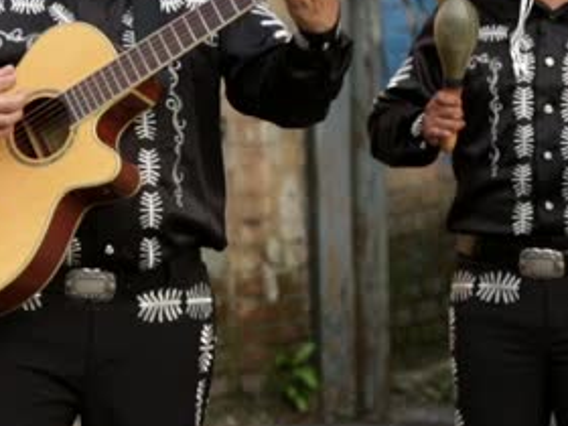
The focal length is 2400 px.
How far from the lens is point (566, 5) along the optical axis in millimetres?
5339

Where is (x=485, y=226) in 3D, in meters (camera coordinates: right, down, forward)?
(0.44, 0.03, 5.26)

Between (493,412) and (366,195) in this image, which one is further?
(366,195)

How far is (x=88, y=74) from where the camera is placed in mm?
4701

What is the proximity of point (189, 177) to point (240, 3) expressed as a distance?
1.20 feet

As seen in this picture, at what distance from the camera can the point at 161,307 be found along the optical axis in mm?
4735

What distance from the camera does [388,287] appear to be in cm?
1042

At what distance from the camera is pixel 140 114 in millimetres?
4781

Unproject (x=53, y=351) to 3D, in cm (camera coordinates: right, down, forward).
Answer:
(-45, 27, 467)

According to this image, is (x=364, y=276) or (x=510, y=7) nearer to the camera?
(x=510, y=7)

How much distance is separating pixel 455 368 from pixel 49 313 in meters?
1.05

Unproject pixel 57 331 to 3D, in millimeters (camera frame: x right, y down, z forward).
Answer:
(-440, 232, 4674)

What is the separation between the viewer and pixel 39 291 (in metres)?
4.66

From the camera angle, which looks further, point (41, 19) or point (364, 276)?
point (364, 276)

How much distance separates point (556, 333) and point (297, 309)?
4950 mm

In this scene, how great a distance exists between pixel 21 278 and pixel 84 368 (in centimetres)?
23

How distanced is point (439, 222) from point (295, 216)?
147 centimetres

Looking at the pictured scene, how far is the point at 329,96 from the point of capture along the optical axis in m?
4.78

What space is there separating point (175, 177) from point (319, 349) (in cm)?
534

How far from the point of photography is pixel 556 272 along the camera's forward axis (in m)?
5.16

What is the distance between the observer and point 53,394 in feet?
15.4
